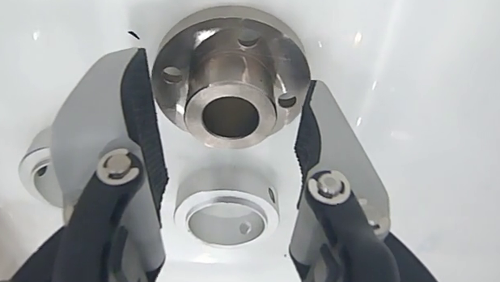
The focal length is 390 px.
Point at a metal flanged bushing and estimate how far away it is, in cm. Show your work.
Position in the image: (231, 70)
Opposite edges: (169, 118), (292, 32)
Apparent size = sqrt((292 - 169)**2 + (118 - 32)**2) = 150 px
Actual size ~ 5.2 cm
Depth = focal length * actual size / apparent size = 390 * 5.2 / 150 = 13.5 cm
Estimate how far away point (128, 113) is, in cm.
9.9
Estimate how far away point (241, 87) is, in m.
0.121
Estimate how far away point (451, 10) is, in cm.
12.7
